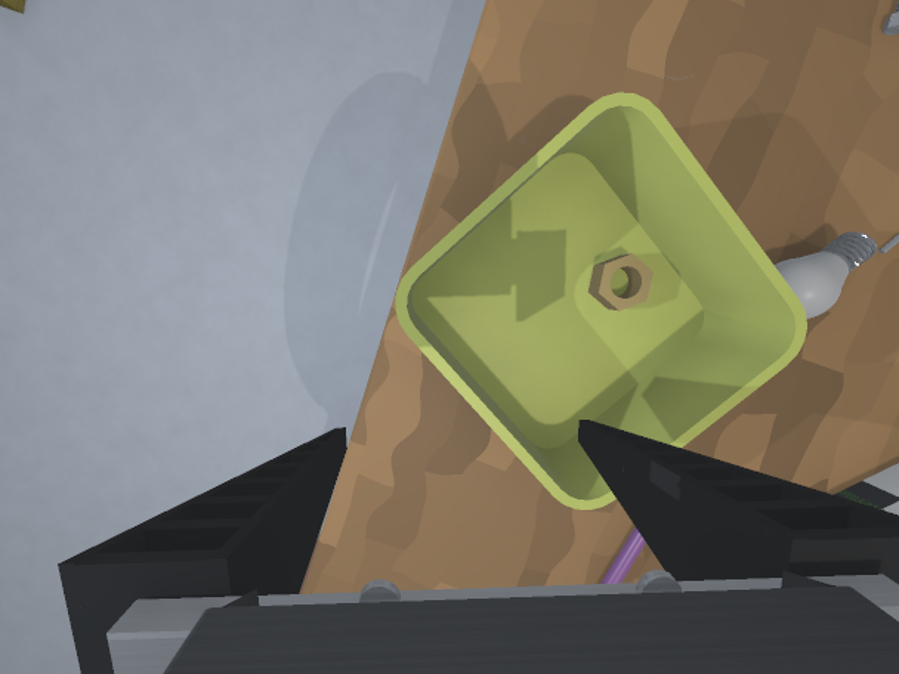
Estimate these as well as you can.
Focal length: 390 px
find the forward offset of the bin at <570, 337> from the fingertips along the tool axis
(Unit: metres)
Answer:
Estimated 0.093 metres.
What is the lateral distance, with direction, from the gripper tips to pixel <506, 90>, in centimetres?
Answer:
Close to 3.0 centimetres right.
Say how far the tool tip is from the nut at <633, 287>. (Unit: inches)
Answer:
Something like 5.5 inches.
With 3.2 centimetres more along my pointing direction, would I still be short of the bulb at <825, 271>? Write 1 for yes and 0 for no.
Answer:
1
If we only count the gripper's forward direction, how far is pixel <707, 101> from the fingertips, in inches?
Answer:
3.9 inches.
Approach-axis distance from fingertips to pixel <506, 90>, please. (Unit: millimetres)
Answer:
Estimated 99 millimetres.
